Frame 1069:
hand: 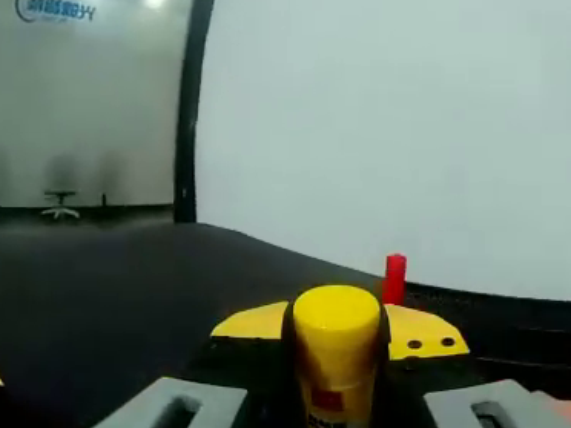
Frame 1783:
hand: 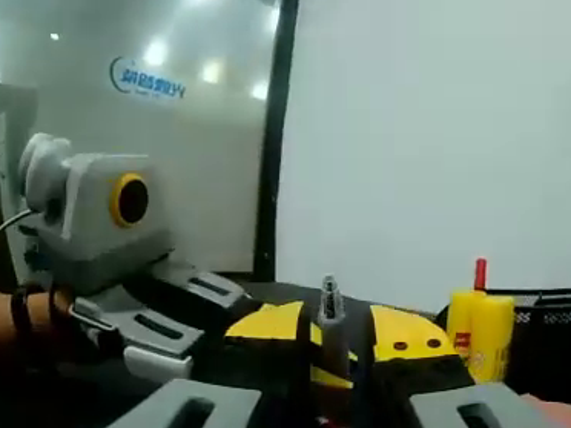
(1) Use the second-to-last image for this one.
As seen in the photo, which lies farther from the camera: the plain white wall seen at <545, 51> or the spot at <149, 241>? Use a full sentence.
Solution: Ranking the plain white wall seen at <545, 51> and the spot at <149, 241> by depth, the farther comes out as the spot at <149, 241>.
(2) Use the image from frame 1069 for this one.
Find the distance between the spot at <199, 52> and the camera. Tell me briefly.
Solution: The depth at the spot at <199, 52> is 79.8 cm.
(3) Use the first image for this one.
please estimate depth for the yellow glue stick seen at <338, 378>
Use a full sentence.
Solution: Looking through the camera, the yellow glue stick seen at <338, 378> is about 10.1 cm away.
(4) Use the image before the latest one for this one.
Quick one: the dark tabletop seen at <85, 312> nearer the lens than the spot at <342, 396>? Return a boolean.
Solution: false
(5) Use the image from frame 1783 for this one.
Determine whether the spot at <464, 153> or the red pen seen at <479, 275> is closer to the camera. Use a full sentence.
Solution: Between the red pen seen at <479, 275> and the spot at <464, 153>, the nearer to the camera turns out to be the red pen seen at <479, 275>.
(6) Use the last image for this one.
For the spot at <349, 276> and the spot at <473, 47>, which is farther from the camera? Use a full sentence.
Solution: Of the spot at <349, 276> and the spot at <473, 47>, the one farther from the camera is the spot at <349, 276>.
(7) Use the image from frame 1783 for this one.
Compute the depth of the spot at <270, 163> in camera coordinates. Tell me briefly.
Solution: The spot at <270, 163> sits 101.5 cm from the camera.
